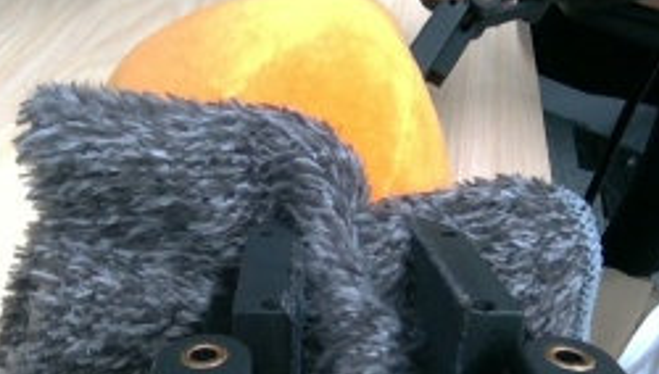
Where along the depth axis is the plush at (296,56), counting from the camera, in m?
0.141m

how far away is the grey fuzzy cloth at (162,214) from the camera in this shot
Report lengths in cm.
8.9cm

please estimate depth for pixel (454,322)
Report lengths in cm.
7.5cm

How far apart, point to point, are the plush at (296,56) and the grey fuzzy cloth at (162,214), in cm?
6.6cm

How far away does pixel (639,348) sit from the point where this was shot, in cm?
36.7cm

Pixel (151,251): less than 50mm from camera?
no

